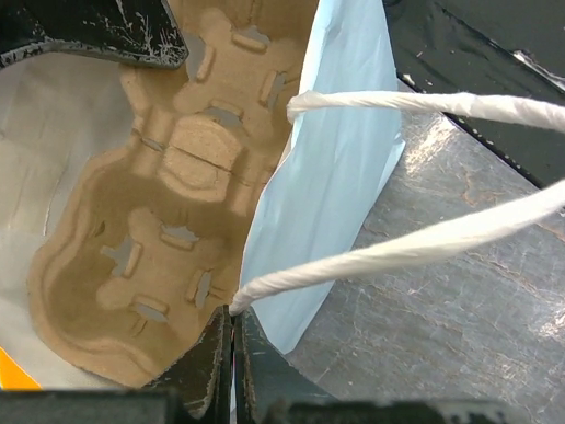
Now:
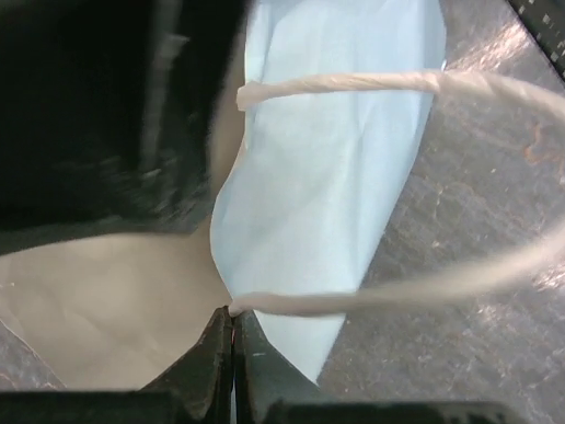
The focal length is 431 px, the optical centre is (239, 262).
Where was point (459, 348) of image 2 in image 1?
[461, 387]
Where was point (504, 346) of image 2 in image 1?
[502, 375]
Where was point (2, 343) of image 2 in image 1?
out of view
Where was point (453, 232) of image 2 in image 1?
[424, 278]
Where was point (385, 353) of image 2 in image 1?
hidden
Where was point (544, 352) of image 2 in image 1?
[541, 372]
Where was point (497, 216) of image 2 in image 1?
[457, 255]
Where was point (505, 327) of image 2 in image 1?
[496, 356]
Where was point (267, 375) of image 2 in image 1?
on the gripper
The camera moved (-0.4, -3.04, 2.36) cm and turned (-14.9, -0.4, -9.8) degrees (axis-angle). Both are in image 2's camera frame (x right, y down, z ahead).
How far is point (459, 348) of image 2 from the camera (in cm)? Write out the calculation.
Match in image 1: (461, 387)
Lens distortion: small
Corrected for the turn = (461, 387) rotated by (14.9, 0.4, 9.8) degrees = (440, 306)
Parallax in y = 306 - 348 = -42 px
Pixels from centre = 306 - 262 = 44 px
Depth = (focal length * move down - pixels from centre * move ahead) / parallax = (431 * (-3.04) - 44 * 2.36) / (-42) = (-1310.24 - 103.84) / (-42) = -1414.08 / (-42) = 33.7 cm
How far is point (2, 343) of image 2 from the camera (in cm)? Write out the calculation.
Match in image 1: out of view, so can't triangulate
Estimated depth ≈ 56.3 cm
